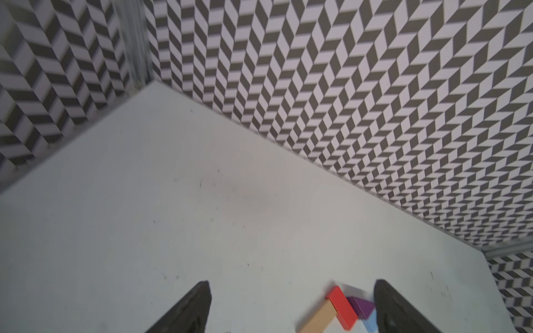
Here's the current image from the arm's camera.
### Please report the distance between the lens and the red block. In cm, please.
32.3 cm

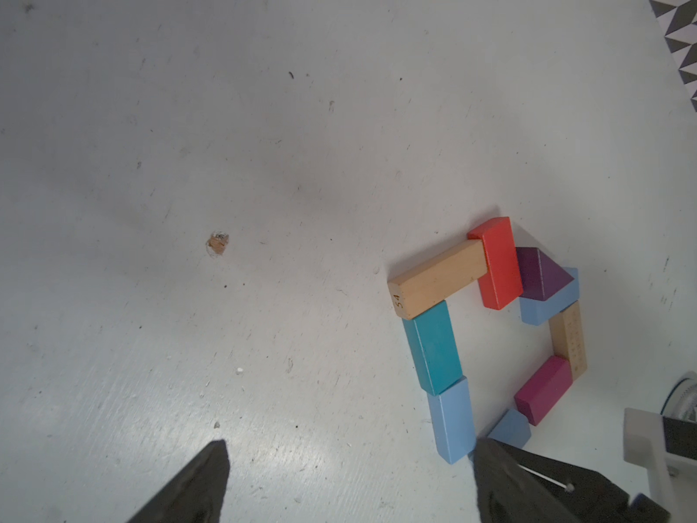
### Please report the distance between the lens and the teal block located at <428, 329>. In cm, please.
20.4 cm

